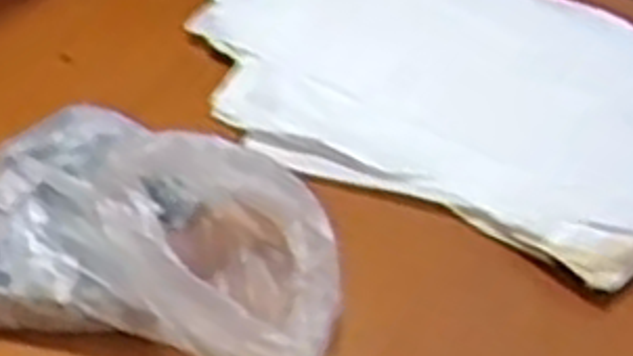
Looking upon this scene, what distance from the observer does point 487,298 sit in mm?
883

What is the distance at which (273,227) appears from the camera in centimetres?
88.1

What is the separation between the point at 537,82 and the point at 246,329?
37.6 centimetres

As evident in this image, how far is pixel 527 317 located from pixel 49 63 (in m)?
0.455

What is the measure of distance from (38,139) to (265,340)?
0.218 meters

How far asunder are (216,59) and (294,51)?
0.066 meters

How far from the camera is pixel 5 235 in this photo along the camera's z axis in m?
0.841

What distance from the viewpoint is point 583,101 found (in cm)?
101.4

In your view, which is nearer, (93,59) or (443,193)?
(443,193)

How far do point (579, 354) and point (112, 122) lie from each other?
35.2cm

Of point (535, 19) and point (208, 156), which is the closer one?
point (208, 156)

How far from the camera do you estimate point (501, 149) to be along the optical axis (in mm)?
987

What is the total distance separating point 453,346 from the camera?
854 millimetres

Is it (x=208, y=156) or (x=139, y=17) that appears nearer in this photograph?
(x=208, y=156)

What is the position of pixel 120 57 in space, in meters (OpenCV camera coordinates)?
(-0.164, -0.101, 1.089)

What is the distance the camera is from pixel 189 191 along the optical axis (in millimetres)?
898

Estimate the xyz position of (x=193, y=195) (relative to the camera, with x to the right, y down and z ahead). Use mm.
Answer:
(-84, 12, 897)

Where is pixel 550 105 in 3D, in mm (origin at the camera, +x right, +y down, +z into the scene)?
(182, -56, 1013)

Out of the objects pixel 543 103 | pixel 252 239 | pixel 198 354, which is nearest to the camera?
pixel 198 354

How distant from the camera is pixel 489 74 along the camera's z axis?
1060 millimetres

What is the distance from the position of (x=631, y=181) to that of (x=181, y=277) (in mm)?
362

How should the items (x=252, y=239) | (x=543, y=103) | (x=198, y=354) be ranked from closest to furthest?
(x=198, y=354) < (x=252, y=239) < (x=543, y=103)

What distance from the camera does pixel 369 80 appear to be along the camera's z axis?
1.035m
